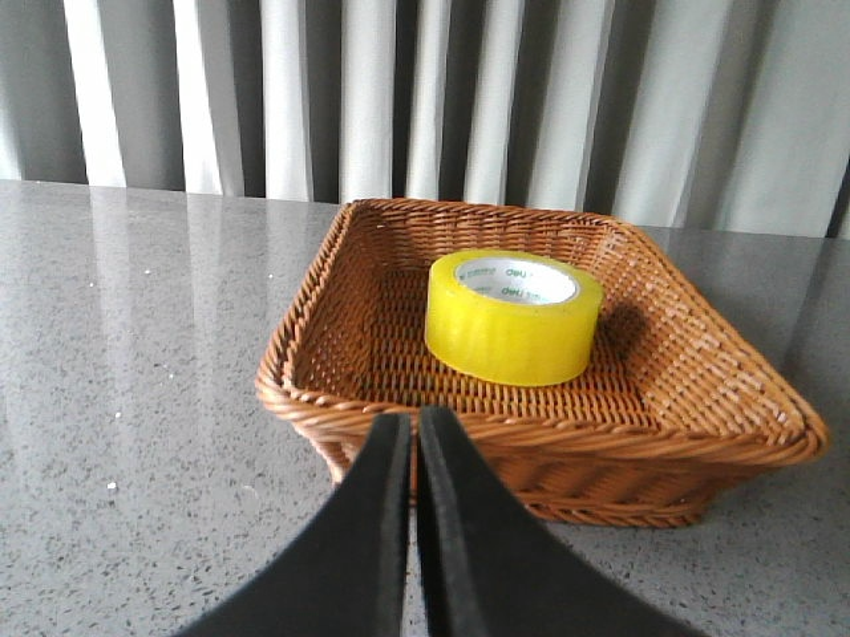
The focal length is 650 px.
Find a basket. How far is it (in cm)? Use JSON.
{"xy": [319, 397], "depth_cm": 26.8}
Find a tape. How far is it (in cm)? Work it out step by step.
Pixel: (511, 316)
Opposite edges: (426, 310), (596, 327)
Span in pixels = √((596 - 426)² + (327 - 310)²) = 171 px
True span ≈ 10.7 cm
Distance from the camera = focal length × true span / span in pixels = 650 × 10.7 / 171 = 40.7 cm
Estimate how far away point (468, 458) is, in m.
0.09
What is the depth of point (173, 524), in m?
0.29
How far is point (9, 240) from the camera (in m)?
0.60
